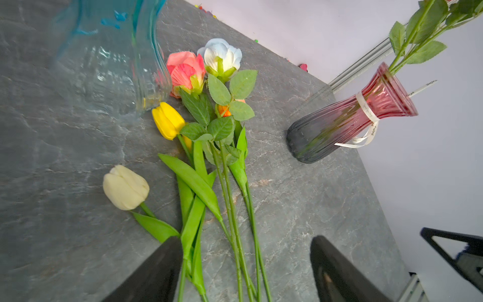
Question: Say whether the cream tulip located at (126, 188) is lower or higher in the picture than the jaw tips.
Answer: higher

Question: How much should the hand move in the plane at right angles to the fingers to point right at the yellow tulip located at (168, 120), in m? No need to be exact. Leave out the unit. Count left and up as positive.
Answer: [+0.09, +0.02]

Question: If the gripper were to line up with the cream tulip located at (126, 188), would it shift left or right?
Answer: left

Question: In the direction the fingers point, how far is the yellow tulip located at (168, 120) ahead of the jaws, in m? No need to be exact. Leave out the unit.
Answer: 0.14

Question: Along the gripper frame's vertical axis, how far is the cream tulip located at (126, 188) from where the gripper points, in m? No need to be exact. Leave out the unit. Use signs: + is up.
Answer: -0.02

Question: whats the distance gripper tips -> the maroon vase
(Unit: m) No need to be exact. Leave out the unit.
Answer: 0.32

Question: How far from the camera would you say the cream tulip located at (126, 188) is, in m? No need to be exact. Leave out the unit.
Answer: 0.17

